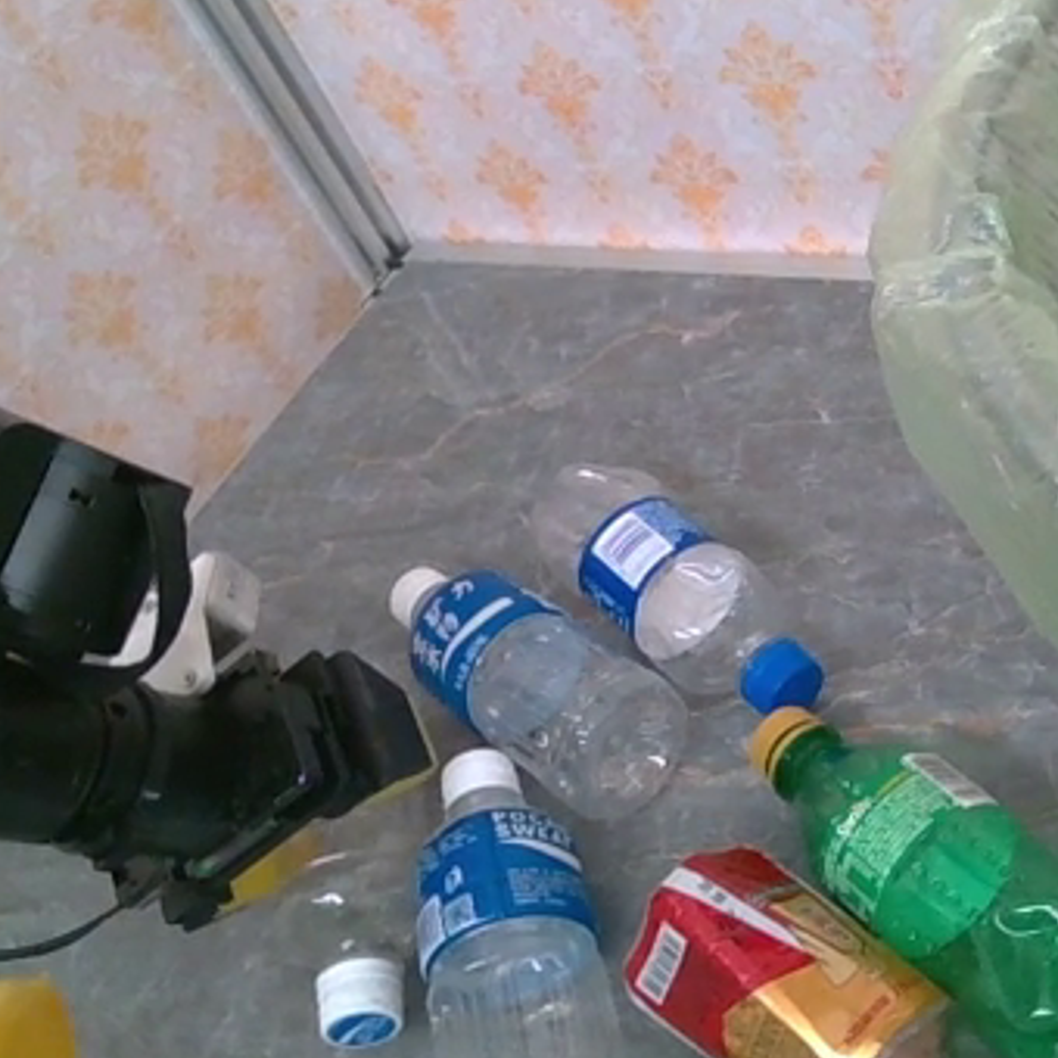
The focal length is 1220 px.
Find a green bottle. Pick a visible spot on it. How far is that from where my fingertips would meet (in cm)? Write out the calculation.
Where the fingertips would meet: pixel (689, 1042), depth ≈ 9.3 cm
Green bottle: pixel (1034, 944), depth ≈ 35.1 cm
Ahead = object depth − fingertip depth = 35.1 − 9.3 = 25.8 cm
Right of the fingertips ≈ 10.1 cm
Down from the fingertips ≈ 6.9 cm
Total distance = √(ahead² + right² + down²) = √(25.8² + 10.1² + 6.9²) = 28.6 cm
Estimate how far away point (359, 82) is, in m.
0.793
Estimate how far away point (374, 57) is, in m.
0.768
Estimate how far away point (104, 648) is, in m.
0.367
